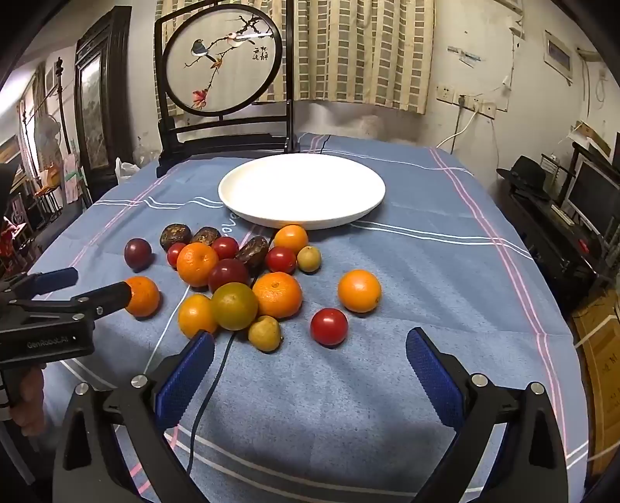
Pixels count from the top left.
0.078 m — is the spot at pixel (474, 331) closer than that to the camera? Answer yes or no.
No
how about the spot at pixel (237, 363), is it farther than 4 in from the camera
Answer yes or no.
Yes
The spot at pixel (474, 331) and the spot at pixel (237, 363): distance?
Approximately 216 mm
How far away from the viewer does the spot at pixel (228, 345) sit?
Approximately 187 mm
